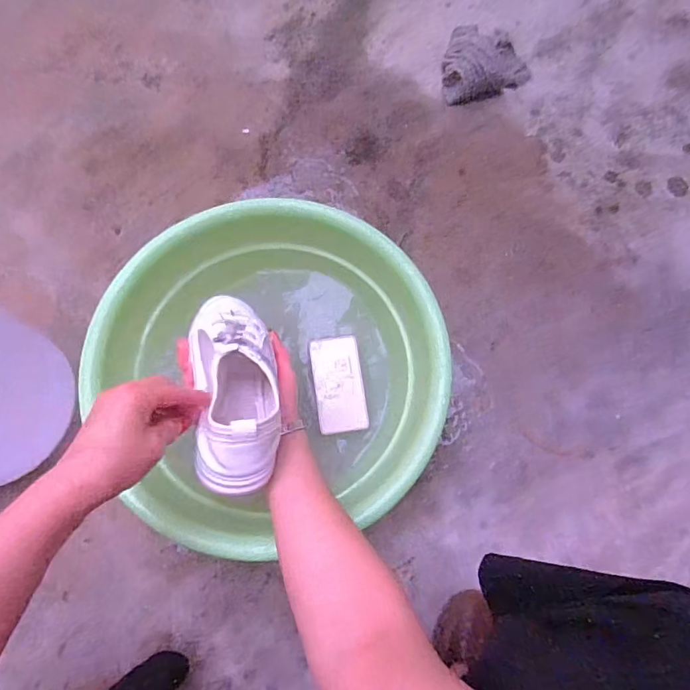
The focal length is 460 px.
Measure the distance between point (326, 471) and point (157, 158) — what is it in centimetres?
53.3

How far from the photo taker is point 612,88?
29.61 inches

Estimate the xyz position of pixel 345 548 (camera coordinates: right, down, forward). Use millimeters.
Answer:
(0, 154, 352)

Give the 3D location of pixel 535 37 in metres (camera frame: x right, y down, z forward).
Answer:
(0.318, -0.513, 0.774)

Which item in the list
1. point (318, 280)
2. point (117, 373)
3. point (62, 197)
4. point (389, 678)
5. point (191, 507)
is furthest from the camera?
point (62, 197)

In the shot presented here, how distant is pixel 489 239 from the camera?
679mm

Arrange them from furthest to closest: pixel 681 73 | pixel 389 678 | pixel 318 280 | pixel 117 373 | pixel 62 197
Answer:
1. pixel 681 73
2. pixel 62 197
3. pixel 318 280
4. pixel 117 373
5. pixel 389 678

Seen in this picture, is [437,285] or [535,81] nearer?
[437,285]

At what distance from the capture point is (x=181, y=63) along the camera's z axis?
750 mm

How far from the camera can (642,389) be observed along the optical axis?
2.030ft

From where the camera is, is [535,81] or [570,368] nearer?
[570,368]

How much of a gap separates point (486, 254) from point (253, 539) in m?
0.490

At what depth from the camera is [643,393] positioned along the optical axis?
61.8cm

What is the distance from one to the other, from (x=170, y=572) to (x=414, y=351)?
38.5cm

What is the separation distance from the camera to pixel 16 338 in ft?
1.682

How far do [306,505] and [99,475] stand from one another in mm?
163

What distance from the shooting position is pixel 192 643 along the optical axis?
51.7cm

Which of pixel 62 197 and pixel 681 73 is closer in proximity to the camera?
pixel 62 197

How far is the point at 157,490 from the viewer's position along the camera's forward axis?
0.461m

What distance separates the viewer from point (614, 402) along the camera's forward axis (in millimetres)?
616

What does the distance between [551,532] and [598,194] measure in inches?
19.27

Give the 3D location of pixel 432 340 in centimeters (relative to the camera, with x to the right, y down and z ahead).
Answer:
(9.4, -0.5, 49.4)

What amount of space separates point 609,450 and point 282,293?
18.36 inches
